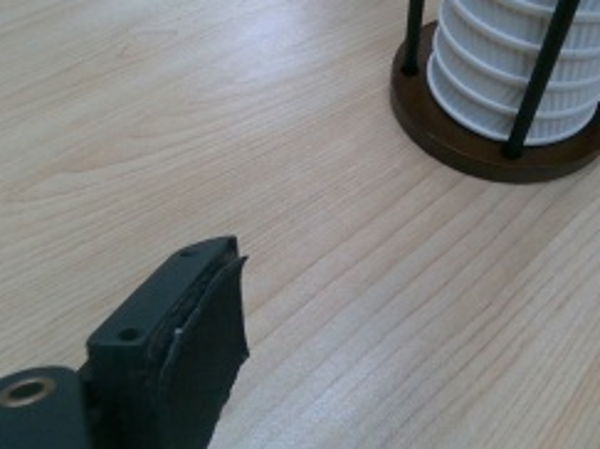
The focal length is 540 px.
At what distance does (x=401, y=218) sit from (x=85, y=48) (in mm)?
181

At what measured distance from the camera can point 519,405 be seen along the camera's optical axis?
0.549 ft

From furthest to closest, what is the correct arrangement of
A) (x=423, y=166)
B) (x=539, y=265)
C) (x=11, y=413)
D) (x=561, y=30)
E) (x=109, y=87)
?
(x=109, y=87), (x=423, y=166), (x=539, y=265), (x=561, y=30), (x=11, y=413)

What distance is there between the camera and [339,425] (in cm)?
16.7

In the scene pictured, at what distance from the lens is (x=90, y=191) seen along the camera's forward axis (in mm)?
228

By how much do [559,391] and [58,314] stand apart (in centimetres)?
17.4

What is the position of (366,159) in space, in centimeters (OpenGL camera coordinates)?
(2.9, 2.8, -23.2)

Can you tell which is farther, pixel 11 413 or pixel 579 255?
pixel 579 255

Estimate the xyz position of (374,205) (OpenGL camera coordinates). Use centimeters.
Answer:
(3.1, 0.8, -21.7)

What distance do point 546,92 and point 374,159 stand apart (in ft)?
0.25

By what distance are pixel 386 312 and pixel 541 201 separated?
0.282 feet

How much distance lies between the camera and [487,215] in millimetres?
212

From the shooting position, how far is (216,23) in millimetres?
290

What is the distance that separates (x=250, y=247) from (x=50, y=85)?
13.4 centimetres

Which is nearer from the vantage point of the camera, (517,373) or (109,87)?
(517,373)

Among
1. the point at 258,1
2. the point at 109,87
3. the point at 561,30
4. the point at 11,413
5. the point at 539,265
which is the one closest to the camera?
the point at 11,413

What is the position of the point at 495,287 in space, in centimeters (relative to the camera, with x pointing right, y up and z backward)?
(7.3, -2.4, -19.3)

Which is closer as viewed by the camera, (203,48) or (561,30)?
(561,30)

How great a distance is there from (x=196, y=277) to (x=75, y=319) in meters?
0.13

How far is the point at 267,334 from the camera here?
187 millimetres

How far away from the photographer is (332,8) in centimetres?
29.7

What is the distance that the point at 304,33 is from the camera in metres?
0.28

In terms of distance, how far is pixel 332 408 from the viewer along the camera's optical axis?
171mm
